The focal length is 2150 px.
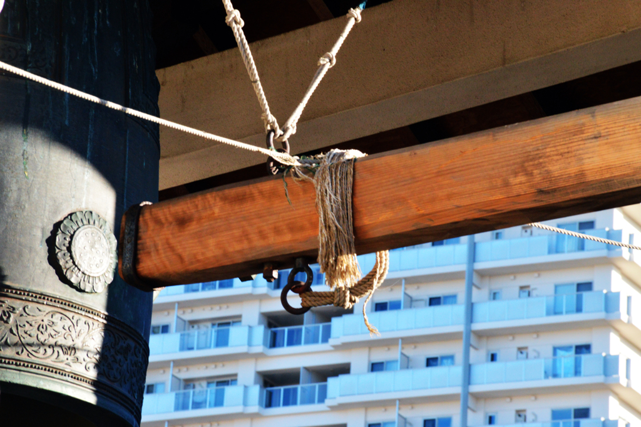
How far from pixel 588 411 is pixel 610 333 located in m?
3.07

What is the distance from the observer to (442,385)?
204ft

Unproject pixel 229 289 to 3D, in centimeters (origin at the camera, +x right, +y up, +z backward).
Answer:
(-305, -256, -7212)

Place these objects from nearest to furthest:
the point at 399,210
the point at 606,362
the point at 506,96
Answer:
the point at 399,210, the point at 506,96, the point at 606,362

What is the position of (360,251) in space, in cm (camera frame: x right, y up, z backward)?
(7, -7, -389)

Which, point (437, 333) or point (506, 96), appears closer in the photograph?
point (506, 96)

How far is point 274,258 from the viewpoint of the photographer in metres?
3.95

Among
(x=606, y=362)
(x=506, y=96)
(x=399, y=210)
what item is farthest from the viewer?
(x=606, y=362)

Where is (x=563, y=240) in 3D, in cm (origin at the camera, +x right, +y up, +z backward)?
(721, -80, -6384)

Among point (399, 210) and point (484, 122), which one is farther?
point (484, 122)

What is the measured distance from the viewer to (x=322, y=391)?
66812 millimetres

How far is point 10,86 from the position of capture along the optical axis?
443 cm

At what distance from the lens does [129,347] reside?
4.41m

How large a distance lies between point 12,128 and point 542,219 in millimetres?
1219

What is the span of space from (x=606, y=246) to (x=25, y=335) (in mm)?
59634

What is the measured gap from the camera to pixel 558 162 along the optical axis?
11.8 ft

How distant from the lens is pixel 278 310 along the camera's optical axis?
72.6m

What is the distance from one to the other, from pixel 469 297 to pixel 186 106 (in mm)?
58481

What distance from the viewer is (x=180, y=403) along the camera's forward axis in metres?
69.3

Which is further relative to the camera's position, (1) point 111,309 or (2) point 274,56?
(2) point 274,56

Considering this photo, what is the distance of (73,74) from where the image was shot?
15.3ft

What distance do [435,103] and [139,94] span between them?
1232 mm

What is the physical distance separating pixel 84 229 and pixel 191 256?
0.97ft
